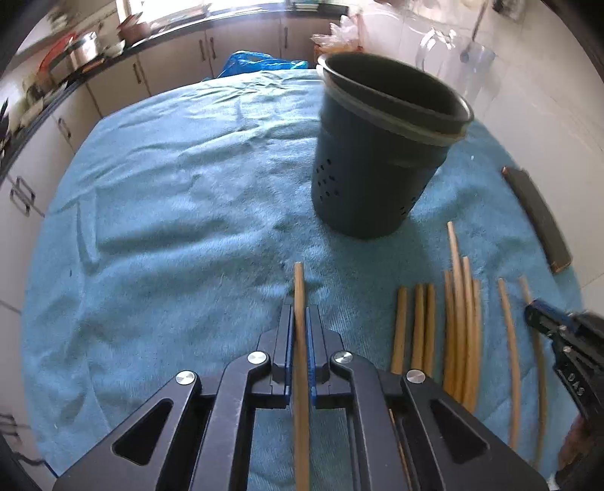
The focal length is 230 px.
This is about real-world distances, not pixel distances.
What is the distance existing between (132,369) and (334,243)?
160mm

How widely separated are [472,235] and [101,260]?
31.6 centimetres

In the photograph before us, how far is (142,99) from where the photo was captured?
33.39 inches

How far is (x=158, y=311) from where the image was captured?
125 millimetres

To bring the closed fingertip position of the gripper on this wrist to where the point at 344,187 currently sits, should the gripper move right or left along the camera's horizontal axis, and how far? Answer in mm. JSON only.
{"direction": "right", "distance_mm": 24}

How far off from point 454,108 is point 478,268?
4.98 inches

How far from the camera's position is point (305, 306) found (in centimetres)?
13.0

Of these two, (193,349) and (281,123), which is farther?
(281,123)

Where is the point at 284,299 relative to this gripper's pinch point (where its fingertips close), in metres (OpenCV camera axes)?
(-0.009, -0.007, 0.003)

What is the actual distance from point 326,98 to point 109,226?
19.6cm

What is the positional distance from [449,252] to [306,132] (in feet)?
0.561

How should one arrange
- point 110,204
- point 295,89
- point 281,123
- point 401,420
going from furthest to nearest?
point 295,89 > point 281,123 > point 110,204 > point 401,420

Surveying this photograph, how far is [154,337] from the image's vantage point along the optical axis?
0.117 meters

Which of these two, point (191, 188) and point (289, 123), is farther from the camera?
point (289, 123)

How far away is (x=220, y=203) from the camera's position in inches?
6.50

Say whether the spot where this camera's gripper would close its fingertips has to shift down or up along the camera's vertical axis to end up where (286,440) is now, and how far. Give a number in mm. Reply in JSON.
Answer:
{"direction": "down", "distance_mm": 68}

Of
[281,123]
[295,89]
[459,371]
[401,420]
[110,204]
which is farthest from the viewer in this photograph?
[295,89]

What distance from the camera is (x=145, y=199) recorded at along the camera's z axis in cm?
16.6

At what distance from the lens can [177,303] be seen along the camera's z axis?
0.129 meters

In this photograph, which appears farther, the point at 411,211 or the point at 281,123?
the point at 281,123

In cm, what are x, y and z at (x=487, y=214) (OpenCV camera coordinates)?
(19.1, -3.8, 17.7)

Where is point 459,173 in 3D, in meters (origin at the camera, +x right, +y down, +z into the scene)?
(0.174, -0.085, 0.200)

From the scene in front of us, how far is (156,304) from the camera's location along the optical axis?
12.7cm

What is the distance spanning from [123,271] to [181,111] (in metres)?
0.226

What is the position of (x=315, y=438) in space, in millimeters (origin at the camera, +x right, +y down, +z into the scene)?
(9, 102, 97)

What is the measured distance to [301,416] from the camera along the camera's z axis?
0.101m

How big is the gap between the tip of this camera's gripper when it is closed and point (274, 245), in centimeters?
4.6
